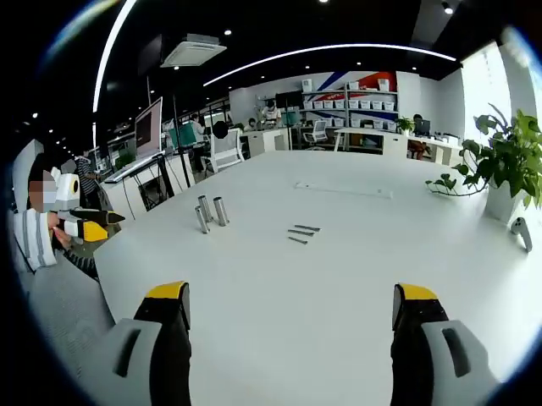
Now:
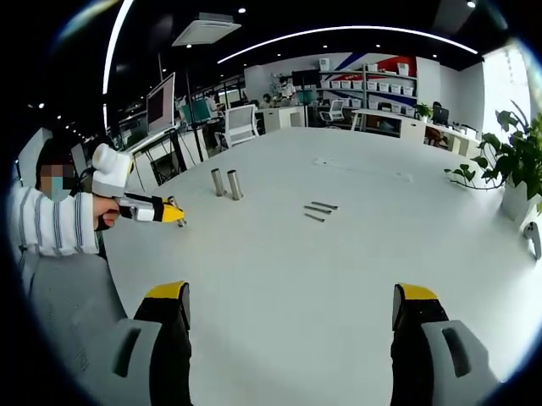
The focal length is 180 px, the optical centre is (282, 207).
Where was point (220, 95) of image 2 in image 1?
[206, 118]
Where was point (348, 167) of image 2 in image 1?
[330, 189]
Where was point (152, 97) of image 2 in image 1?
[140, 121]
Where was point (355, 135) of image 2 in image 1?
[337, 156]
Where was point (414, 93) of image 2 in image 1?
[395, 108]
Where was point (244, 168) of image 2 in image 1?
[229, 195]
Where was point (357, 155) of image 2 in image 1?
[339, 175]
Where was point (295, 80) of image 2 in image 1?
[278, 102]
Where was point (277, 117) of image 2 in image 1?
[261, 140]
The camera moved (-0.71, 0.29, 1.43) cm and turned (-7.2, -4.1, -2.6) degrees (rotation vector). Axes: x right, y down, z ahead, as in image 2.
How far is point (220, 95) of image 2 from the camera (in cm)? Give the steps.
Match in image 1: (206, 118)
Lens distortion: too large to triangulate
Depth ~ 503.1 cm
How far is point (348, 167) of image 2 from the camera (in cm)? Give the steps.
Match in image 1: (330, 189)
Lens distortion: small
Corrected for the turn = (330, 189) rotated by (7.2, 4.1, 2.6) degrees = (347, 168)
Shift in x = 347 - 348 = -1 px, too small to triangulate
Depth ~ 47.4 cm
